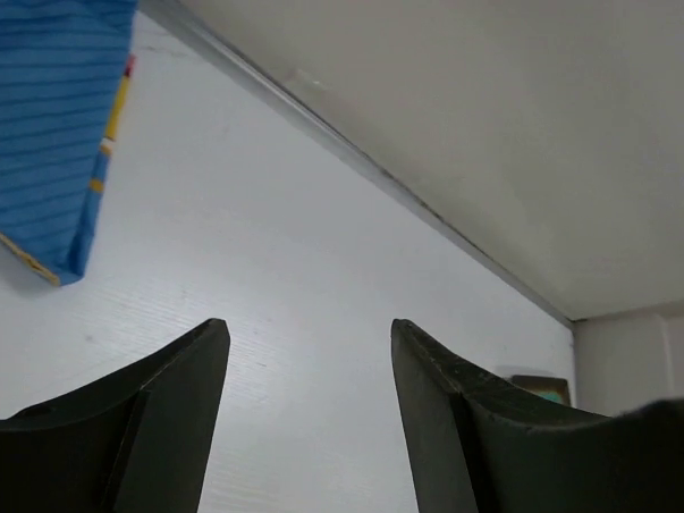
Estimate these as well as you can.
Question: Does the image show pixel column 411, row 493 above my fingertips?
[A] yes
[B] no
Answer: B

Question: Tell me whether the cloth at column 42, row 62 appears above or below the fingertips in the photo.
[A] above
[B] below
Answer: A

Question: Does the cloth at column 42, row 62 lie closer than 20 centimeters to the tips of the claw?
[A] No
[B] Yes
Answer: A

